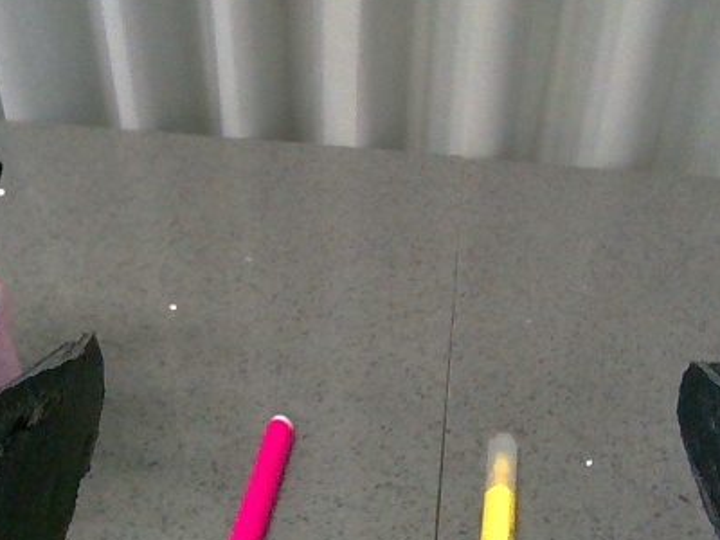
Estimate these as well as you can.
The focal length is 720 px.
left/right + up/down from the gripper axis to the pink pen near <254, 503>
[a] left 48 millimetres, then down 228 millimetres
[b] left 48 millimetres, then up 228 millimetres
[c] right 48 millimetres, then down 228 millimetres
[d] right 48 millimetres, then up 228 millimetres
[a]

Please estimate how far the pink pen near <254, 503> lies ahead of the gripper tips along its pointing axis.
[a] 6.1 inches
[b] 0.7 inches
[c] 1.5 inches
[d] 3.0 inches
[a]

